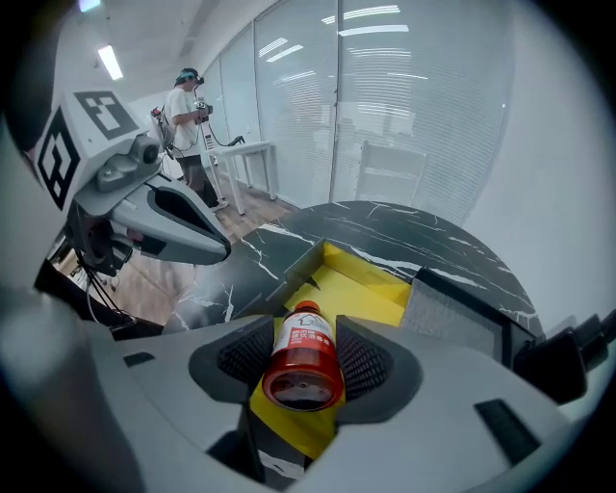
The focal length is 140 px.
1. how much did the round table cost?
can't tell its price from a photo.
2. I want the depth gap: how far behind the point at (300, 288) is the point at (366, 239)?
It's 0.080 meters farther away.
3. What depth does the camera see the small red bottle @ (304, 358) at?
0.070 meters.
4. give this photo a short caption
gripper holding a bottle over a dark marbled table
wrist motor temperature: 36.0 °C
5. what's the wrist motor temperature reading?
36.0 °C
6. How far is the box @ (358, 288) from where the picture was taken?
Around 0.194 meters.
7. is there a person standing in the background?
yes, there is
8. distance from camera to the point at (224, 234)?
The point at (224, 234) sits about 0.137 meters away.
